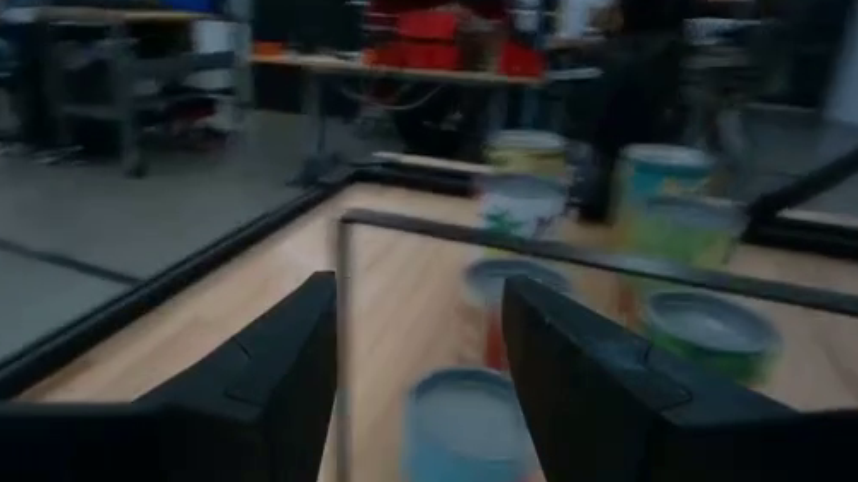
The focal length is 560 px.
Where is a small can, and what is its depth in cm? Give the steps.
Location: (523, 151)
Opposite edges: (486, 147), (564, 157)
Span in pixels = sqrt((564 - 486)**2 + (157 - 147)**2) = 79 px
Actual span ~ 6.4 cm
Distance = focal length * actual span / span in pixels = 560 * 6.4 / 79 = 45.4 cm
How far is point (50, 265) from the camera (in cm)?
241.4
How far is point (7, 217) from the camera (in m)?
2.88
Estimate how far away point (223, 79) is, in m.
4.52
